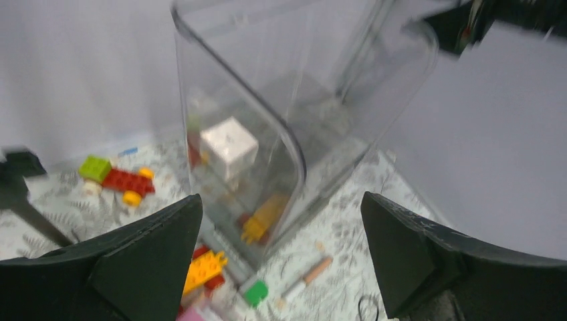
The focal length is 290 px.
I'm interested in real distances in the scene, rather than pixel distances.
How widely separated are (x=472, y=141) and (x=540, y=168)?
0.365 feet

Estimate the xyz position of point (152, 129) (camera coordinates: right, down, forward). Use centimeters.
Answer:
(-24.6, -6.4, 53.0)

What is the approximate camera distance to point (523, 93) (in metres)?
0.455

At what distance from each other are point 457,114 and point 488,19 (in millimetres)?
278

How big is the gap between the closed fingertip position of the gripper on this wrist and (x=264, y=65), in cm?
26.7

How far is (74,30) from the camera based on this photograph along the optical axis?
0.343 m

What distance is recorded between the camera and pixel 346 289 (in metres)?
0.460

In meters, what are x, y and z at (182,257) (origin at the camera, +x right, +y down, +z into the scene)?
(-0.043, 0.040, 0.122)

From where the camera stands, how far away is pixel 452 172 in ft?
1.969

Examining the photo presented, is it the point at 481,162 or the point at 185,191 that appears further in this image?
the point at 481,162

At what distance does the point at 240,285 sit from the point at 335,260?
0.550ft

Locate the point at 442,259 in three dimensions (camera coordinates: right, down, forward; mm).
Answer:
(41, 25, 74)

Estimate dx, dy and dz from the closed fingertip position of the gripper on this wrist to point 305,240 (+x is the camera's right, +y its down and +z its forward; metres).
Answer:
(0.037, 0.113, 0.343)

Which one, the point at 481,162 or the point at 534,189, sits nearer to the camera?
the point at 534,189

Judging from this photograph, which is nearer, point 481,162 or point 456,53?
point 456,53

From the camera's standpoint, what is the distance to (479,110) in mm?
517

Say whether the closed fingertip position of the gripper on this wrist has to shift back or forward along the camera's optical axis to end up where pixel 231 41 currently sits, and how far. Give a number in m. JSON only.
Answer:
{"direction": "forward", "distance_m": 0.145}

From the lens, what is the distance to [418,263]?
8.8 cm

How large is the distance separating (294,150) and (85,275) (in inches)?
5.74

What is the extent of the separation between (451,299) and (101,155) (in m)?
0.562

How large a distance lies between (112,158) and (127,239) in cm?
49.1

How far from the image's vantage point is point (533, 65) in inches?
17.07

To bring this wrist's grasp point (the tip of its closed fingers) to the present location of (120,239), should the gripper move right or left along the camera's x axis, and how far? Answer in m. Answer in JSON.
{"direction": "left", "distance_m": 0.046}

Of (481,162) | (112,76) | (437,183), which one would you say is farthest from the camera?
(437,183)

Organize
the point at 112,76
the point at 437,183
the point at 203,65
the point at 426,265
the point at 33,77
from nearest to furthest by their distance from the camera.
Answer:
1. the point at 426,265
2. the point at 203,65
3. the point at 33,77
4. the point at 112,76
5. the point at 437,183

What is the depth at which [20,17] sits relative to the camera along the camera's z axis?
12.17 inches

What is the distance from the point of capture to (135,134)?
51.8 cm
